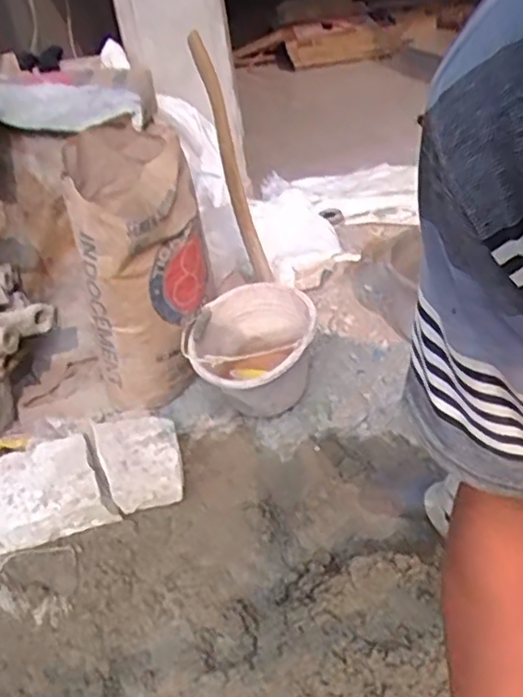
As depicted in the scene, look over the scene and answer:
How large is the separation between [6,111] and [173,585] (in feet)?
3.532

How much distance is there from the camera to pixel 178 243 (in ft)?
4.338

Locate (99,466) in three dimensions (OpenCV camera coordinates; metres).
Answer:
(-0.322, 0.233, 1.337)

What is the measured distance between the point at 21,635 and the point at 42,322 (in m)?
0.572

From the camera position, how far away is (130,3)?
79.13 inches

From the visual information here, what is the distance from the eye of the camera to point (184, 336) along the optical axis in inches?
53.75

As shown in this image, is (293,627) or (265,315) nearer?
(293,627)

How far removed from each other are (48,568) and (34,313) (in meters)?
0.479

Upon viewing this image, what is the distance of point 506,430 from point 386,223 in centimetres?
172.5

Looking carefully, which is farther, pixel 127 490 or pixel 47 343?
pixel 47 343

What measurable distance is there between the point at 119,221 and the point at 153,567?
619 mm

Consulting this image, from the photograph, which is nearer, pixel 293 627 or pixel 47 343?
pixel 293 627

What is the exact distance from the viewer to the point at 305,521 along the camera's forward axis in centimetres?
126.4

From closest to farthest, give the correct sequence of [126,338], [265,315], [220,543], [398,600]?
1. [398,600]
2. [220,543]
3. [126,338]
4. [265,315]

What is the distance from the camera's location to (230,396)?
1466 millimetres

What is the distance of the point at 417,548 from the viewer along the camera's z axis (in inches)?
46.96

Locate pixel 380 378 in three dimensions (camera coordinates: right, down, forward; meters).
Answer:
(0.269, 0.067, 1.507)

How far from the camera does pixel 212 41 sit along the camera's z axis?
6.621 feet

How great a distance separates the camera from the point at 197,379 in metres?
1.535

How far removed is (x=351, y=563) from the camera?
3.623 feet

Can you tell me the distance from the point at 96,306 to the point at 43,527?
434 millimetres

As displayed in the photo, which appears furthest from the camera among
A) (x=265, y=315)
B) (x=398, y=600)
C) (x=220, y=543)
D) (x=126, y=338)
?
(x=265, y=315)

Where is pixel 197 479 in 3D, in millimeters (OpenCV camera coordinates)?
(-130, 268, 1373)
